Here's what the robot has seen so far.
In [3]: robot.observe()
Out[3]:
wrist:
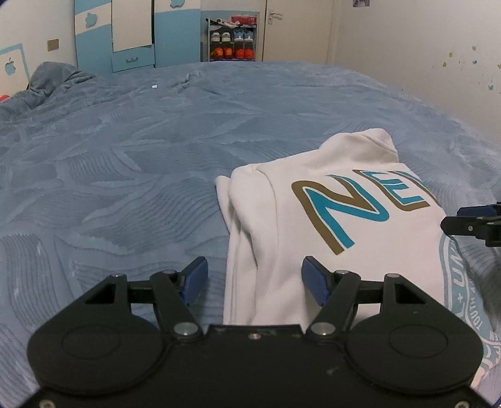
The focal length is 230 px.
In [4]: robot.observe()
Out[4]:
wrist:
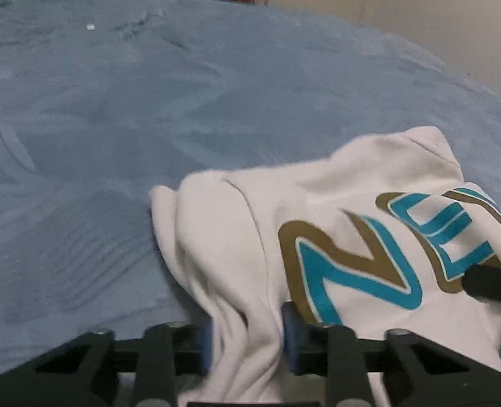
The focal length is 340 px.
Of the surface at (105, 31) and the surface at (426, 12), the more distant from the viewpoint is the surface at (426, 12).
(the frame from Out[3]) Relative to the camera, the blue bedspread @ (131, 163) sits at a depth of 11 inches.
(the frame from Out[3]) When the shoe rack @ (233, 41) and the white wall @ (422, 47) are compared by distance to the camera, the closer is the white wall.
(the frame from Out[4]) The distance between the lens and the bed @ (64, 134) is 10 inches.
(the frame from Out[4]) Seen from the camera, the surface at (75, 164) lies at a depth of 9 inches.
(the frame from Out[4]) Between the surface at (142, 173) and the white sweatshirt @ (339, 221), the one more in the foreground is the white sweatshirt @ (339, 221).
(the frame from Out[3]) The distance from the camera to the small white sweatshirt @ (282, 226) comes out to 6 inches.
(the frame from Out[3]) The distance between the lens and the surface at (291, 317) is 5 inches.
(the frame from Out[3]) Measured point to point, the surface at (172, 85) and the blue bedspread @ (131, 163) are 19 inches apart.
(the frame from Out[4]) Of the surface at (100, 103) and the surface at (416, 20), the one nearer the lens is the surface at (100, 103).
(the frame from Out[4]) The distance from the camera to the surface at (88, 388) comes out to 2 inches.
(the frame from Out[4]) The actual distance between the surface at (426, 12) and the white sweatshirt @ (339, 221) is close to 95 inches.
